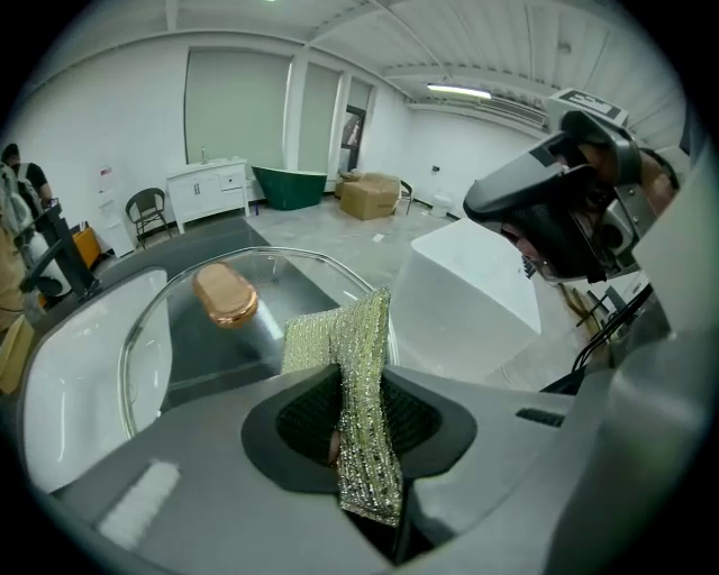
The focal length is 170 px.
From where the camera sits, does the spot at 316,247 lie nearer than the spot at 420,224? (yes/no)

yes

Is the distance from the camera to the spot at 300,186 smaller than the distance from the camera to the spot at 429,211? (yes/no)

yes

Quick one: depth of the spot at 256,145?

202 cm

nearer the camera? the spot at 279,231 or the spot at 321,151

the spot at 279,231

